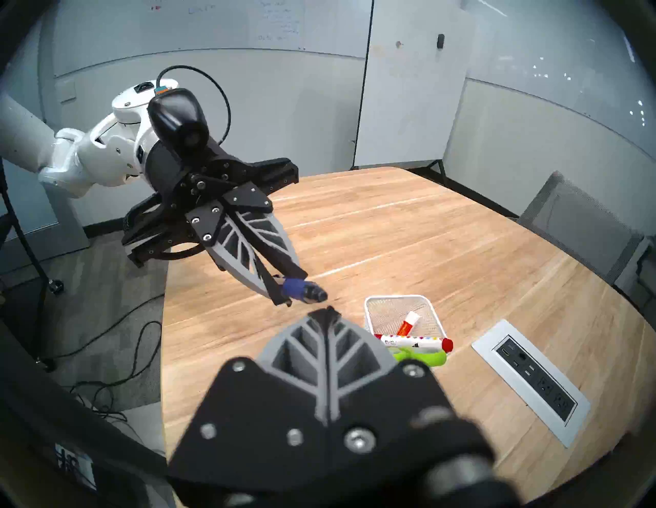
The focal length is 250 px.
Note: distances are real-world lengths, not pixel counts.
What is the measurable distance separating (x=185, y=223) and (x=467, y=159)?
2.987 meters

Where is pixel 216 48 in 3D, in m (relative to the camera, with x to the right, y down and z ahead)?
(-0.710, -1.310, 1.429)

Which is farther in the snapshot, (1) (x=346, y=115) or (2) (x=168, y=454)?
(1) (x=346, y=115)

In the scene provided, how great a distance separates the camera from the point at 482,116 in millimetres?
2225

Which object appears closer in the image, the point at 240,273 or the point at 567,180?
the point at 240,273

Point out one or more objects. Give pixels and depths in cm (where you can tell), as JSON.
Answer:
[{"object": "pen holder", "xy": [403, 312], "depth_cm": 36.3}, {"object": "scissors", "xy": [423, 357]}, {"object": "grey power-outlet panel", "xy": [532, 379], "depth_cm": 35.5}]

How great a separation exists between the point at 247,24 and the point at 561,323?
2168 mm

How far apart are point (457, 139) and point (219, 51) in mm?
2400

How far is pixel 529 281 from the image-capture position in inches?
22.00

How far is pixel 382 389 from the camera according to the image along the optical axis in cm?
6.5

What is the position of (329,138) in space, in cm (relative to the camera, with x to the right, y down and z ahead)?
(4.5, -97.9, 220.3)

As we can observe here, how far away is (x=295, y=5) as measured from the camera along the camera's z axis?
145.4 centimetres

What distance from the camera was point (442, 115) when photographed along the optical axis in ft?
7.674

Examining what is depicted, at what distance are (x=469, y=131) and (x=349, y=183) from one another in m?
2.248

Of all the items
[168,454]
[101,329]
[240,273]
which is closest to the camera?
[240,273]

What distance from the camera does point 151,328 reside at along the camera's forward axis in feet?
3.834

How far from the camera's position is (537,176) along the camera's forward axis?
195.3 centimetres

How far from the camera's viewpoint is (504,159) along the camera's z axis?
217.4 centimetres
